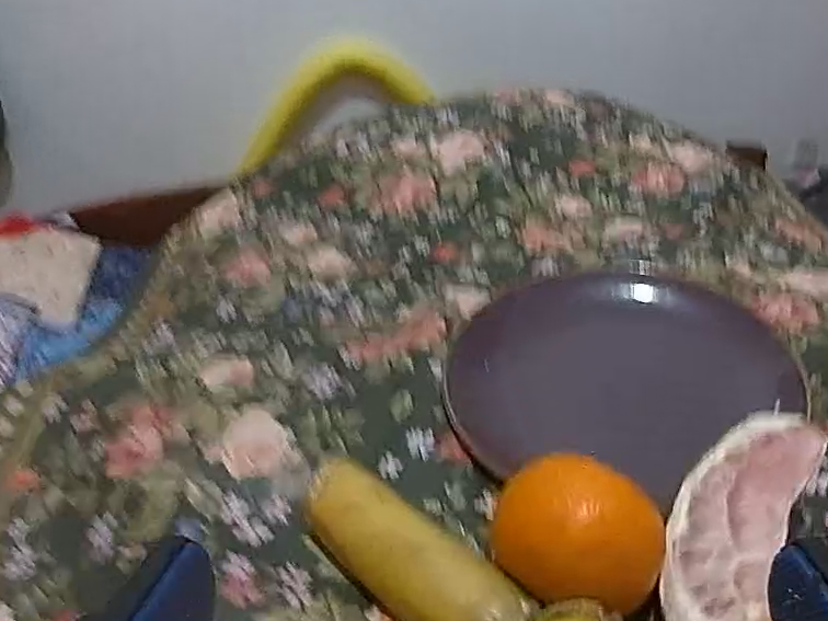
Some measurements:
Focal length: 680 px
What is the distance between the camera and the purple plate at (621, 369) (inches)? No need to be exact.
about 15 inches
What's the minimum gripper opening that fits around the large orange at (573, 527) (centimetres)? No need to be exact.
about 6 centimetres
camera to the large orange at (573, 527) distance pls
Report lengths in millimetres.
about 219 millimetres
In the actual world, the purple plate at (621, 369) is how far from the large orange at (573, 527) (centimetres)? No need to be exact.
about 17 centimetres
